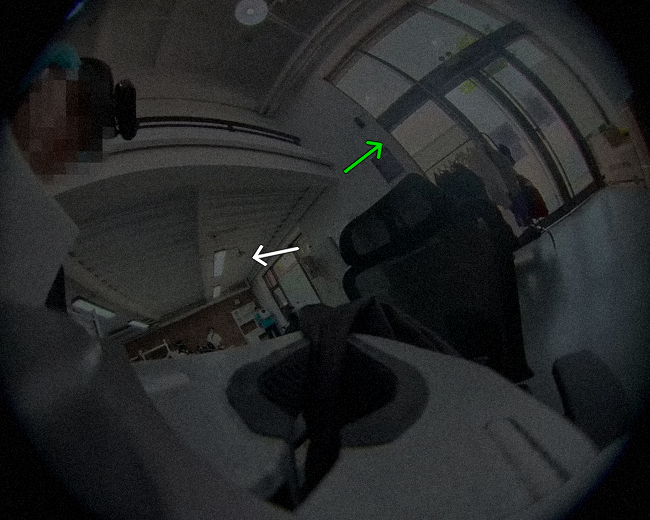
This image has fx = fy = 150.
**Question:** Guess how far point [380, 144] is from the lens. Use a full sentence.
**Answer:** From where the picture was taken, point [380, 144] is about 1.86 m away.

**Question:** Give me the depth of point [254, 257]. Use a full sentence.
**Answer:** The distance between the lens and point [254, 257] is 4.44 m.

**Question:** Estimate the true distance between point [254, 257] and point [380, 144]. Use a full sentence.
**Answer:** Point [254, 257] and point [380, 144] are 4.28 m apart.

